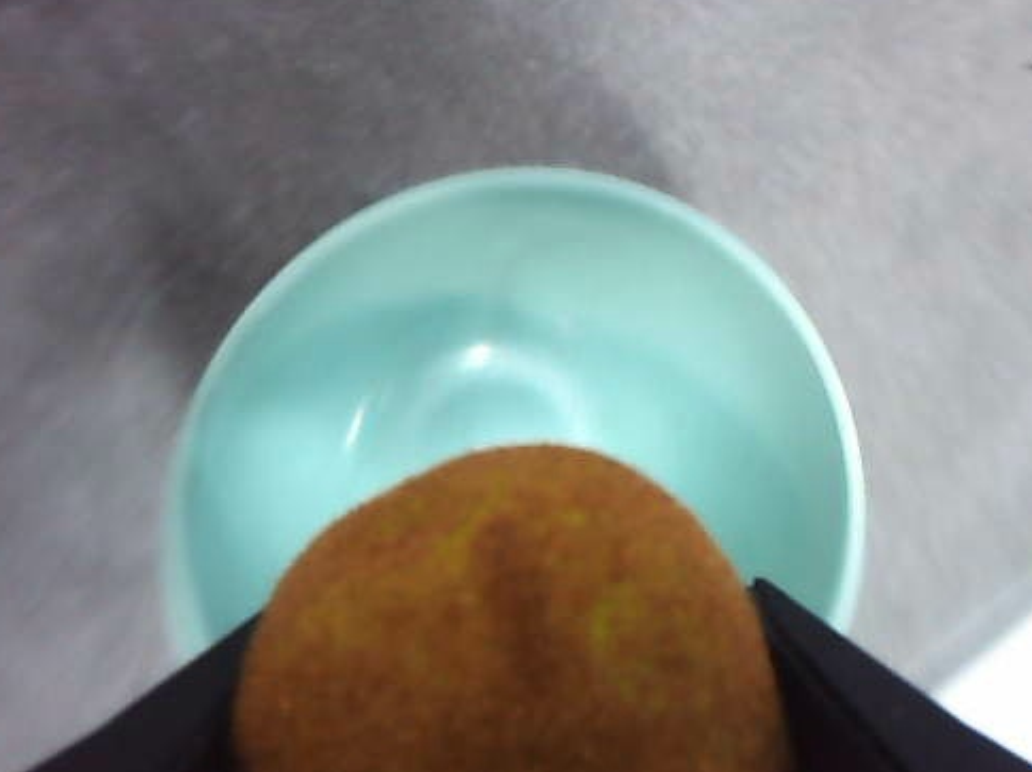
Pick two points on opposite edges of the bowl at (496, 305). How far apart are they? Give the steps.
Real span ≈ 11.6 cm
Opposite edges: (188, 416), (841, 392)
Span in pixels = √((841 − 188)² + (416 − 392)²) = 653 px
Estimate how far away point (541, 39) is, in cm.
21.9
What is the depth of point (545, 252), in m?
0.191
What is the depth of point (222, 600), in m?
0.172
